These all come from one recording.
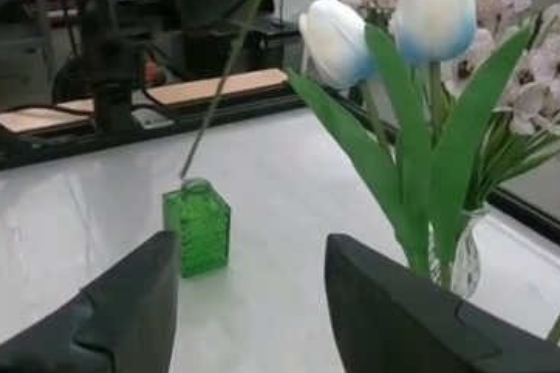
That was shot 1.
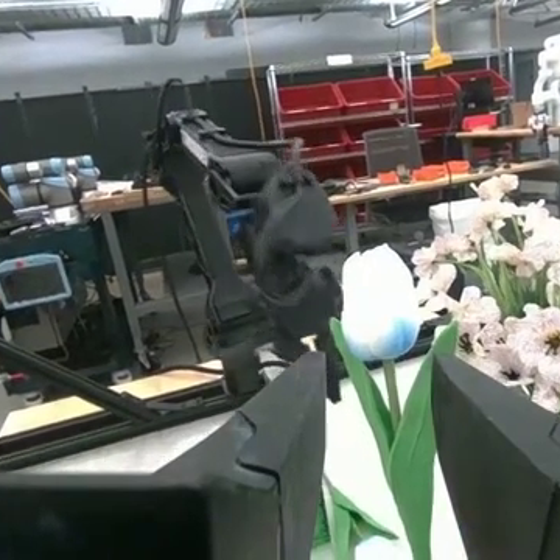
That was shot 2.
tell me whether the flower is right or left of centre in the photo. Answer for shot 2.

right

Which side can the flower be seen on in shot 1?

right

